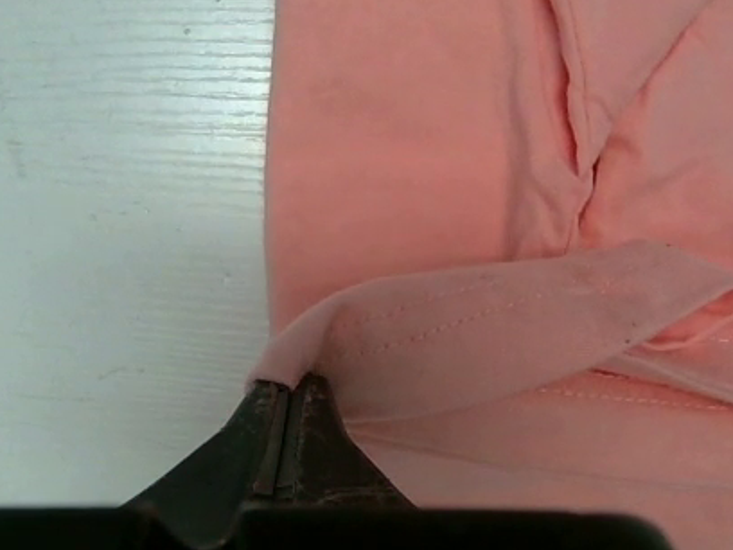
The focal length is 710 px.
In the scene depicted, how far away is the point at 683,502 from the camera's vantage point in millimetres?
232

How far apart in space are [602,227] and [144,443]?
0.17 m

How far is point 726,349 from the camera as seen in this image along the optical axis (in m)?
0.21

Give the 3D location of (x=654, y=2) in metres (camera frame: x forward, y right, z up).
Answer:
(0.218, 0.085, 0.081)

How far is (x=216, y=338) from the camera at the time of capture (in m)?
0.24

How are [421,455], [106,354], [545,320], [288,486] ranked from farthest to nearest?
[106,354]
[421,455]
[545,320]
[288,486]

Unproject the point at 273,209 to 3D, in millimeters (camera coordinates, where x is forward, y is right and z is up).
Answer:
(230, -30, 21)

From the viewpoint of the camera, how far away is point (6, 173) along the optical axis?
23.1 centimetres

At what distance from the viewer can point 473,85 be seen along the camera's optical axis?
223mm

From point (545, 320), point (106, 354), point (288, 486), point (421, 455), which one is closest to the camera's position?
point (288, 486)

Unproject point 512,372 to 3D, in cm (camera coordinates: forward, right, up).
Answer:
(15.6, 3.2, -2.1)

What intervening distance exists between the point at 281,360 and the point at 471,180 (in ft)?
0.36

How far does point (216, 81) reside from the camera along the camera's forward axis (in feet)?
0.75

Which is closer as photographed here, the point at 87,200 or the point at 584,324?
the point at 584,324

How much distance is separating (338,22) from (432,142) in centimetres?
4.7

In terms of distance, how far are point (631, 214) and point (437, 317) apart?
105 mm

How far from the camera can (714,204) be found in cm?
22.6

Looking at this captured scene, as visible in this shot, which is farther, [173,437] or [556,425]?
[173,437]

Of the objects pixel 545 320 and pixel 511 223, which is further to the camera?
pixel 511 223

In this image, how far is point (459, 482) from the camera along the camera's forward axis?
0.727ft

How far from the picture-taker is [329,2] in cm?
22.1

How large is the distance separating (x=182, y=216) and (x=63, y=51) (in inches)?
2.58

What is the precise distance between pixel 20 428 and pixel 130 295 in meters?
0.06
